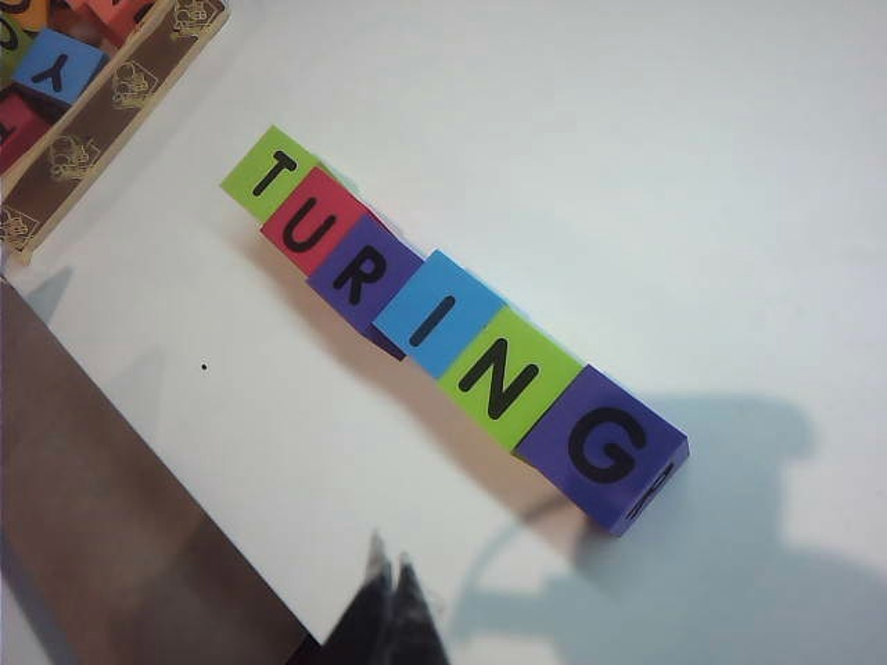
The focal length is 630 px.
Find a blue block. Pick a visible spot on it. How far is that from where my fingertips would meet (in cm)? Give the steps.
Where the fingertips would meet: pixel (392, 575), depth ≈ 9.6 cm
Blue block: pixel (441, 308), depth ≈ 31.0 cm
Ahead = object depth - fingertip depth = 31.0 - 9.6 = 21.4 cm
Right of the fingertips ≈ 0.4 cm
Down from the fingertips ≈ -4.8 cm
Total distance = √(ahead² + right² + down²) = √(21.4² + 0.4² + (-4.8)²) = 21.9 cm
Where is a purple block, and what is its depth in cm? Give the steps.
Location: (599, 444)
Opposite edges: (566, 494), (642, 404)
Span in the image = √((642 - 566)² + (494 - 404)²) = 118 px
Physical span ≈ 4.9 cm
Depth = focal length × physical span / span in the image = 630 × 4.9 / 118 = 26.2 cm
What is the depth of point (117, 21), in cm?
49.3
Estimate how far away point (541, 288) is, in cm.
35.0
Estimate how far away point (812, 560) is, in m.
0.266
